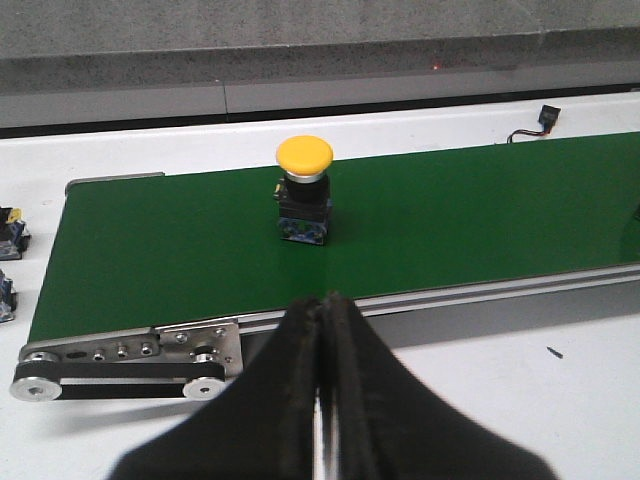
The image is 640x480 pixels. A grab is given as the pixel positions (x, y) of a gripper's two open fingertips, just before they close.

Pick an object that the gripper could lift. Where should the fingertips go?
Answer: [[261, 184], [346, 184]]

